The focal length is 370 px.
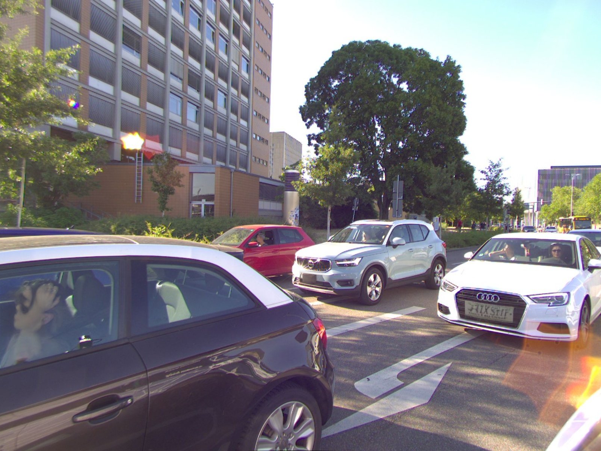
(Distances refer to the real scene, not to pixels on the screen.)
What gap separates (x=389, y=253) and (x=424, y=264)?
4.80ft

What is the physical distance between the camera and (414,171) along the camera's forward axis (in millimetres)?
32194

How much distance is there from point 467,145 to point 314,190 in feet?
81.1

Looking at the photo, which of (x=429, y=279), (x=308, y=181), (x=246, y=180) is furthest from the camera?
(x=246, y=180)

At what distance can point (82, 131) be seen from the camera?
25.9 metres

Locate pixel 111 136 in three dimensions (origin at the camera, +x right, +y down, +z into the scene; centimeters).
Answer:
(-1662, -755, 3246)

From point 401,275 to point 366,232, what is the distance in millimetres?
1589

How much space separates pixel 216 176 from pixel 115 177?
334 inches

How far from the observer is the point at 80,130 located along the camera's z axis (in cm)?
2914

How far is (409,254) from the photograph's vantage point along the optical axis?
8042mm

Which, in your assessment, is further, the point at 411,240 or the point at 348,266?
the point at 411,240

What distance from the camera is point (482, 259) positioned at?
19.2 feet

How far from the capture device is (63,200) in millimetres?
29778

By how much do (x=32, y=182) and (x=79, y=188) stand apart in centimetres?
344

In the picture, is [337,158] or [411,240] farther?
[337,158]

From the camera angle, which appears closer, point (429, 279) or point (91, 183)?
point (429, 279)

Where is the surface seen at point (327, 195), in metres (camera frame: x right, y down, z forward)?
(1.11, -1.16, 15.32)

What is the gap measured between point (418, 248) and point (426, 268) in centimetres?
58

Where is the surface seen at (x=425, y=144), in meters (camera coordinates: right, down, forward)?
(11.61, -7.22, 34.78)

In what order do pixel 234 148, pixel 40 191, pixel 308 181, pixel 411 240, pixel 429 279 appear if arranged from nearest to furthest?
pixel 411 240
pixel 429 279
pixel 308 181
pixel 40 191
pixel 234 148

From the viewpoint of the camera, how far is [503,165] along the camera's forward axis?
32665 mm

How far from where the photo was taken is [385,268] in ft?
24.5

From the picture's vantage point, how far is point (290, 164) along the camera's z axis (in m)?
27.0
